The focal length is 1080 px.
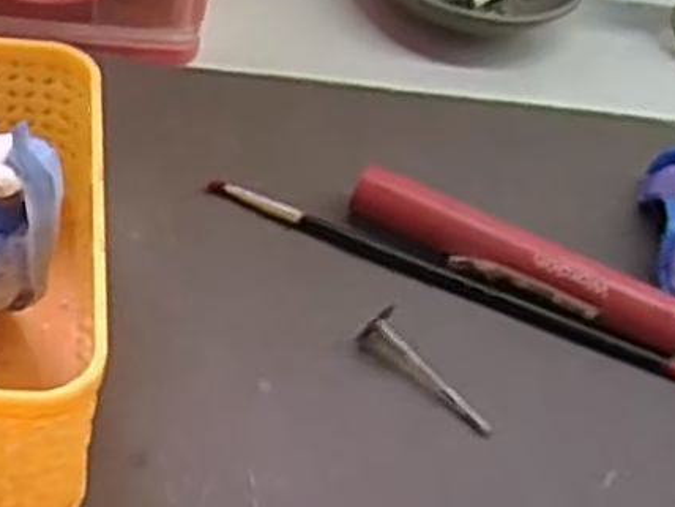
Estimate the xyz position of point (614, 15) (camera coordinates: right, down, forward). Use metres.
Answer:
(0.120, -0.108, 0.524)

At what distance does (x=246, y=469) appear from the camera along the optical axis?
0.30 metres

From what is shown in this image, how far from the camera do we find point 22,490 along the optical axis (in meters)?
0.24

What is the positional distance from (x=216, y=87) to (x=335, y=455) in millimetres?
171

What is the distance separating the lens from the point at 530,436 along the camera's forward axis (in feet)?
1.08

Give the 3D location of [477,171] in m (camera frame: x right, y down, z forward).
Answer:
(0.048, -0.031, 0.419)

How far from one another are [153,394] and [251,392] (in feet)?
0.10

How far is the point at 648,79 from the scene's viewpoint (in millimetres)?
522

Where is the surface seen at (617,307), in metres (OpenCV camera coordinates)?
(0.081, 0.015, 0.361)

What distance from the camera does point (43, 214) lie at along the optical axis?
26.1cm

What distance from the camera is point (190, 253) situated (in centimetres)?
34.5

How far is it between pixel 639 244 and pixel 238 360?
152 millimetres

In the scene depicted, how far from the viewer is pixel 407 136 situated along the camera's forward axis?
42.5 cm

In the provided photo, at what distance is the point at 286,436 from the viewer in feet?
1.01

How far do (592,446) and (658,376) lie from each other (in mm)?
36

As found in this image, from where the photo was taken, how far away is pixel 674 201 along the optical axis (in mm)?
391
